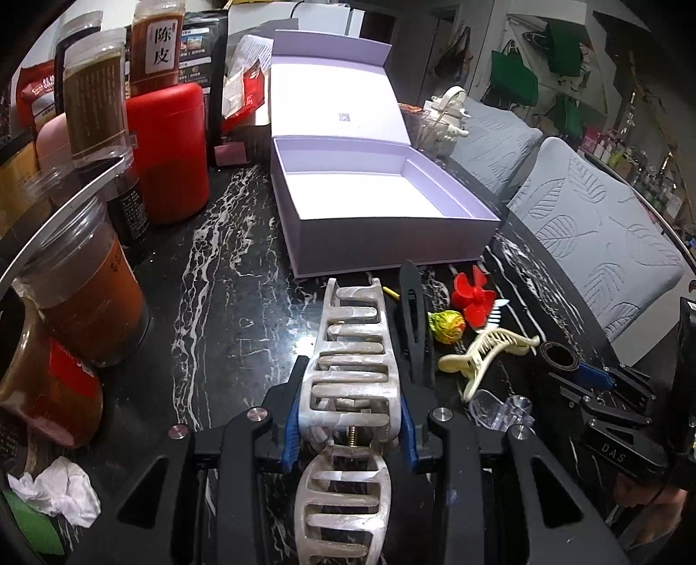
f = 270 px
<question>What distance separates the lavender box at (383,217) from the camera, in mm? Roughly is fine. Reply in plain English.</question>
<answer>Its depth is about 207 mm.</answer>
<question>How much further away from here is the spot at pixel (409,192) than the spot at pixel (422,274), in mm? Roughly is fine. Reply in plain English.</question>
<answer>Roughly 119 mm.</answer>
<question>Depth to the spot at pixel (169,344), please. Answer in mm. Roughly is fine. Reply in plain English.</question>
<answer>162 mm, roughly.</answer>
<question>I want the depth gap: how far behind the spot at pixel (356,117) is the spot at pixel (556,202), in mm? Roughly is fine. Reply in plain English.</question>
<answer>Approximately 76 mm.</answer>
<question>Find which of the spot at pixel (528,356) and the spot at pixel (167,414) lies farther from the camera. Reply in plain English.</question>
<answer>I'd go with the spot at pixel (528,356).</answer>
